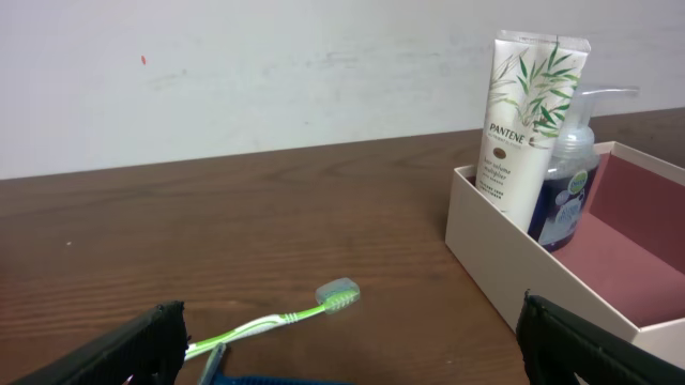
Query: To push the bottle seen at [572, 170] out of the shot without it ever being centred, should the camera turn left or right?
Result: left
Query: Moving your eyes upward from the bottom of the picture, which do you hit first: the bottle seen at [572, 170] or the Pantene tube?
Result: the bottle
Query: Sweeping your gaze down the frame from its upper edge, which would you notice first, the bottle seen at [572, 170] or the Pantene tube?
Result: the Pantene tube
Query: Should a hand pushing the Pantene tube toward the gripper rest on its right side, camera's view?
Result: yes
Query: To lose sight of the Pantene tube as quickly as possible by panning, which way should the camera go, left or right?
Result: left
